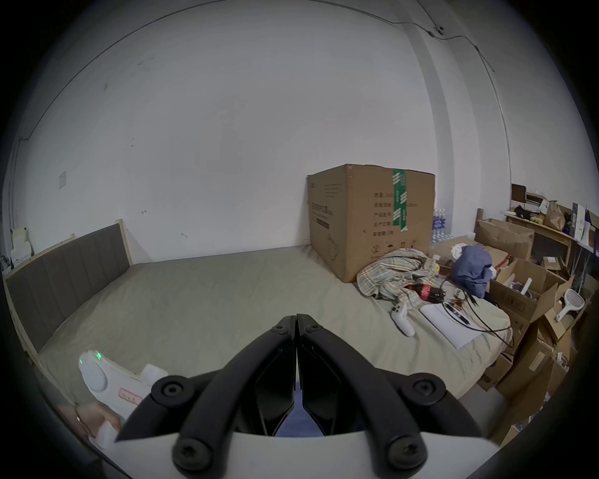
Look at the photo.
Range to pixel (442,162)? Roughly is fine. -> About 138 centimetres.
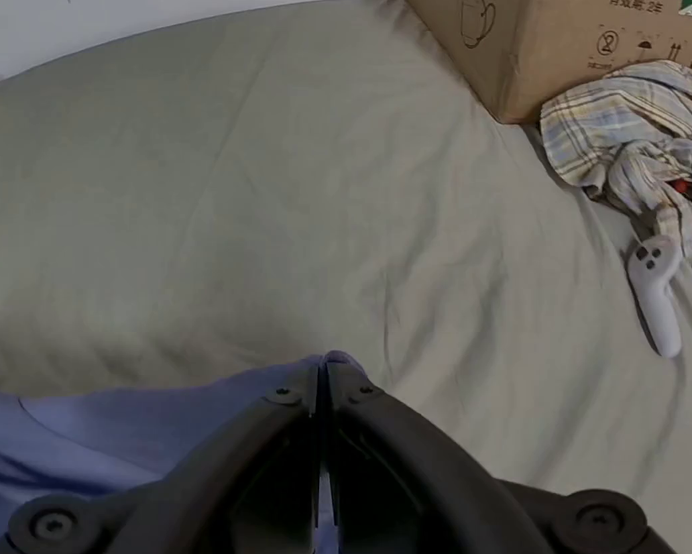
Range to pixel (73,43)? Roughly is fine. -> About 75 centimetres.
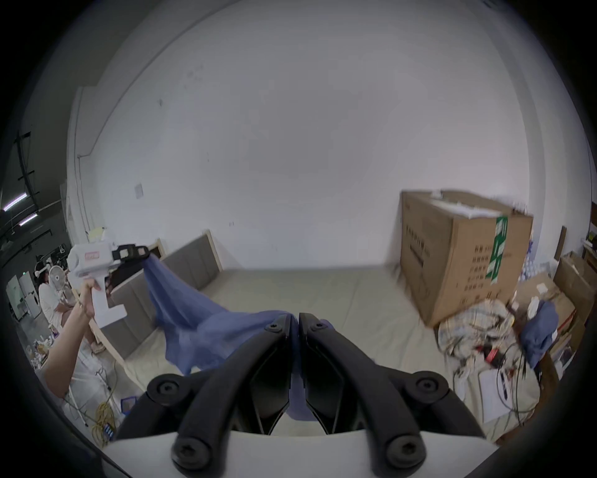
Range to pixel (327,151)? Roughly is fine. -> About 99 centimetres.
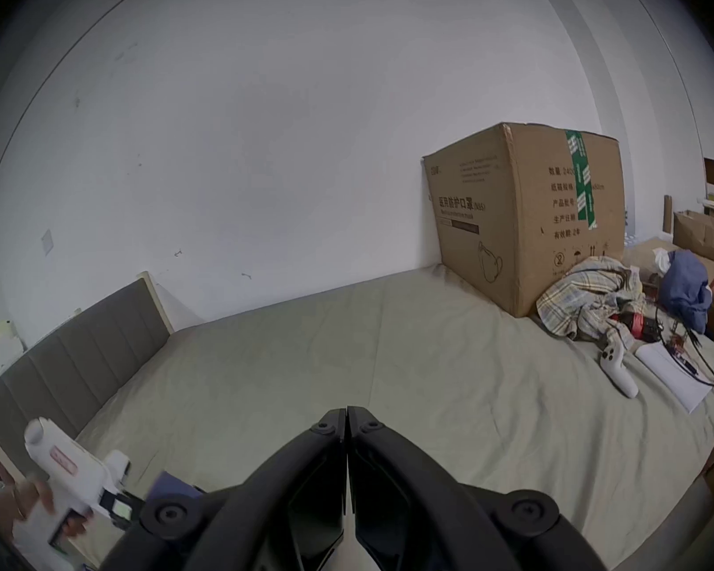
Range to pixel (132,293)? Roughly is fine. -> About 93 centimetres.
